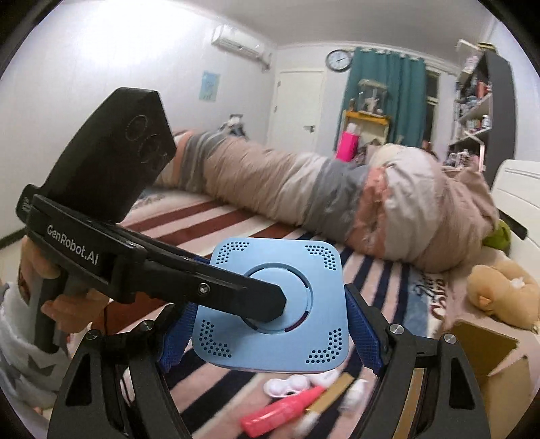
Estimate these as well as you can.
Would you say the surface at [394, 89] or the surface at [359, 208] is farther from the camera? the surface at [394, 89]
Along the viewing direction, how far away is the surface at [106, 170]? 9 cm
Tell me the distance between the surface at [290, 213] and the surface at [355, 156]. 226 cm
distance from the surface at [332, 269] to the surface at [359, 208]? 51 cm
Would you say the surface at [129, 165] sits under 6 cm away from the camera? no
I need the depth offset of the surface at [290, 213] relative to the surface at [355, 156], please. -178 cm
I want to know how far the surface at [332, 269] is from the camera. 11 cm
